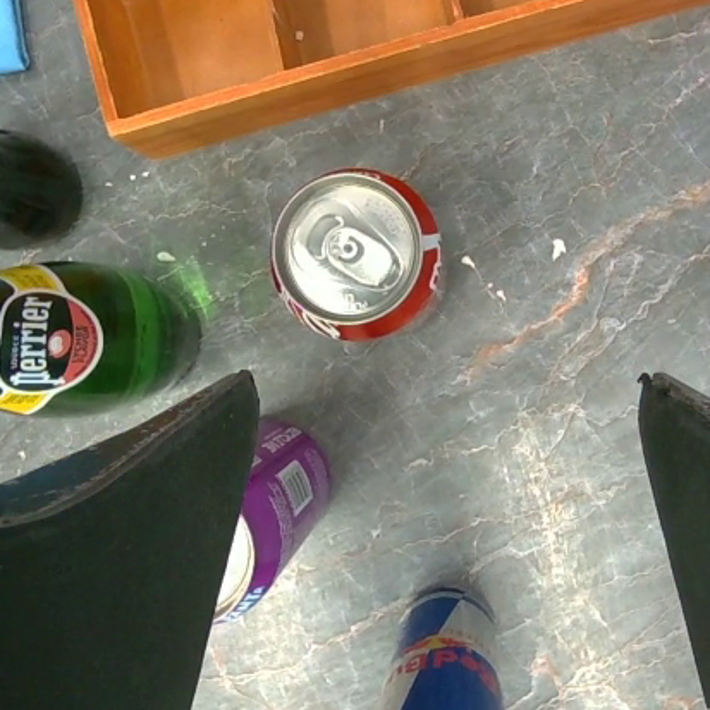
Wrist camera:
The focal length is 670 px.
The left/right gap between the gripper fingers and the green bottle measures 5 in to the left.
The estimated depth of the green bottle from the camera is 9 in.
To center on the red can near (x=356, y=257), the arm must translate left.
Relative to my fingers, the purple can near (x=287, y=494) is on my left.
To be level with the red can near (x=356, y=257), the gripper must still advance 3 in.
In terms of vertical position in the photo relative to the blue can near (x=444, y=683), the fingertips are further up.
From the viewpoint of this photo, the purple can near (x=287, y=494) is 11 in away.
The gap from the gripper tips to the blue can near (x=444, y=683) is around 6 in.
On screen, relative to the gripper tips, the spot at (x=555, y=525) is lower.
